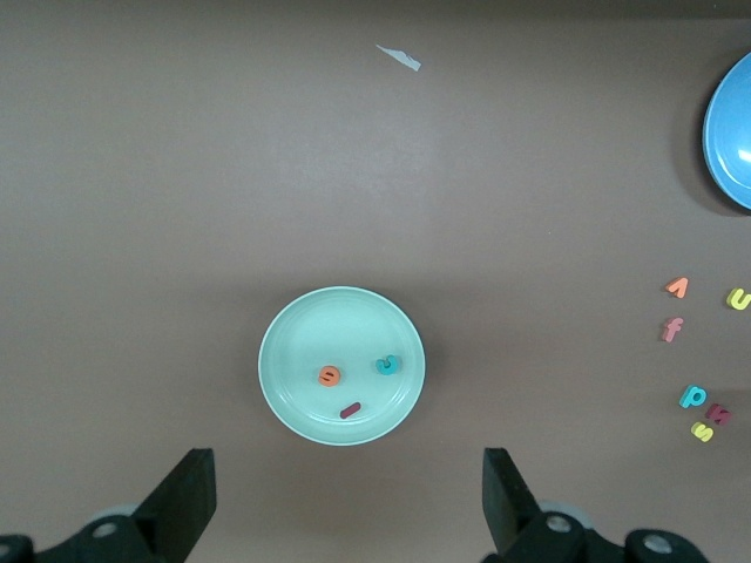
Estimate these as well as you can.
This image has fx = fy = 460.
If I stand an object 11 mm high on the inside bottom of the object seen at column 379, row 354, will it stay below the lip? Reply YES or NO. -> YES
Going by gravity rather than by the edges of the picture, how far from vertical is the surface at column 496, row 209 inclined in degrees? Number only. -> 90
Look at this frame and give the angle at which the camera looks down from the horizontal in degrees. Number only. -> 81
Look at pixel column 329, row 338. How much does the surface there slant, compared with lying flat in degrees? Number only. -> 1
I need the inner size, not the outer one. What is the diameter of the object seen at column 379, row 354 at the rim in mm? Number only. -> 186
